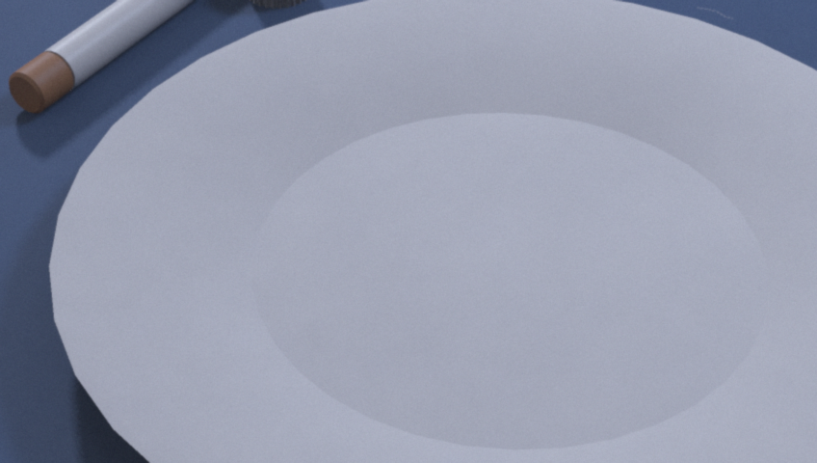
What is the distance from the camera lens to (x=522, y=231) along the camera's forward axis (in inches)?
17.25

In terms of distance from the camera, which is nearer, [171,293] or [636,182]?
[171,293]

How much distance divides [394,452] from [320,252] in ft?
0.260

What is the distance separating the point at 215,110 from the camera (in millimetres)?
467

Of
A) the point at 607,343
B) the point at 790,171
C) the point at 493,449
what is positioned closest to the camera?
the point at 493,449

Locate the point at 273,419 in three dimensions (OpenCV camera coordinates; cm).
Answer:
(-3.2, 4.4, 37.5)

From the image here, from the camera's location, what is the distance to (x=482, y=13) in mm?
506

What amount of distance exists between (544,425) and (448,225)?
3.11 inches

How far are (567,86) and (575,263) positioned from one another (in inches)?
3.11

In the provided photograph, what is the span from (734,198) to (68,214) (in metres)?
0.184

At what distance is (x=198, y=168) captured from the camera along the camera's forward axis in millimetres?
449

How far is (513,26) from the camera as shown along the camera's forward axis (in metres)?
0.502

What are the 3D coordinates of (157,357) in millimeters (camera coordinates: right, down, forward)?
(-61, 30, 387)

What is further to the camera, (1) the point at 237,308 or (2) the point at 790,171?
(2) the point at 790,171

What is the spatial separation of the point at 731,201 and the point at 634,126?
4.2 centimetres

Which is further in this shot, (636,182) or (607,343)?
(636,182)

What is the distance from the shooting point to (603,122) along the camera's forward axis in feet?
1.566

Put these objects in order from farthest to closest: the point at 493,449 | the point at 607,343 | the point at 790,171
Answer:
1. the point at 790,171
2. the point at 607,343
3. the point at 493,449

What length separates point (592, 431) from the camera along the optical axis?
0.380m

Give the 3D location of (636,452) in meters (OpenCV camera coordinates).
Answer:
(0.053, 0.051, 0.371)

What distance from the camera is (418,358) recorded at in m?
0.400

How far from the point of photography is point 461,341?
0.404 m
